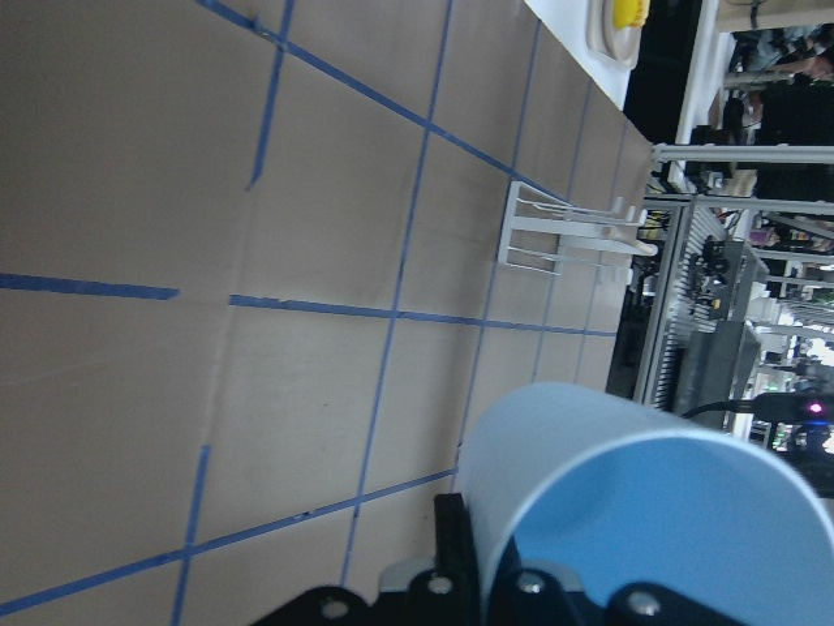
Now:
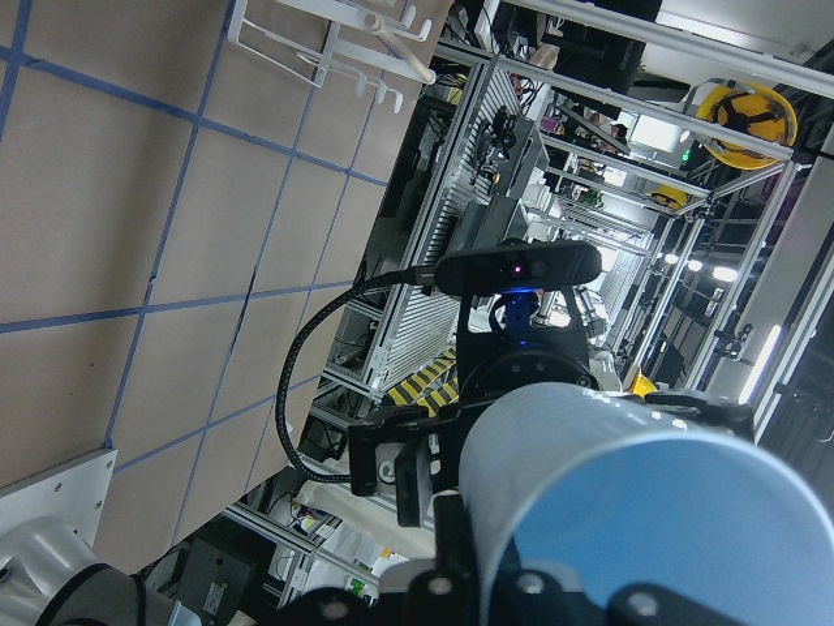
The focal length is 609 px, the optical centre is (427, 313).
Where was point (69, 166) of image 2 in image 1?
[416, 374]
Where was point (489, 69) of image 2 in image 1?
[689, 210]
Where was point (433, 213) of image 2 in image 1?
[658, 348]
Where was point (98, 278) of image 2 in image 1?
[430, 449]
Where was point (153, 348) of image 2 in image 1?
hidden
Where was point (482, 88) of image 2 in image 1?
[686, 227]
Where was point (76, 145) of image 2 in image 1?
[419, 359]
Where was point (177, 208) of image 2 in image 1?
[473, 389]
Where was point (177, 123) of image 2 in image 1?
[471, 329]
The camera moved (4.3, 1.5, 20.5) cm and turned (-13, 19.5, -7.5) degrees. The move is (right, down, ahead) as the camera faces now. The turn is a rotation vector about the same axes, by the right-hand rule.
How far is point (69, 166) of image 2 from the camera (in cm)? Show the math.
In image 1: (416, 374)
Lens distortion: small
With the camera's turn undone = (416, 374) rotated by (13, -19.5, 7.5) degrees = (199, 217)
Shift in x = 199 - 69 = 130 px
Pixels from centre = 199 - 427 = -228 px
Depth = (focal length × move right - pixels from centre × move ahead) / shift = (609 × 4.3 - (-228) × 20.5) / 130 = (2618.7 - (-4674)) / 130 = 7292.7 / 130 = 56.1 cm
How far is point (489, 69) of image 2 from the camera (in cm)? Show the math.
In image 1: (689, 210)
Lens distortion: small
With the camera's turn undone = (689, 210) rotated by (13, -19.5, 7.5) degrees = (495, 96)
Shift in y = 96 - 69 = 27 px
Pixels from centre = 96 - 313 = -217 px
Depth = (focal length × move down - pixels from centre × move ahead) / shift = (609 × 1.5 - (-217) × 20.5) / 27 = (913.5 - (-4448.5)) / 27 = 5362 / 27 = 198.6 cm
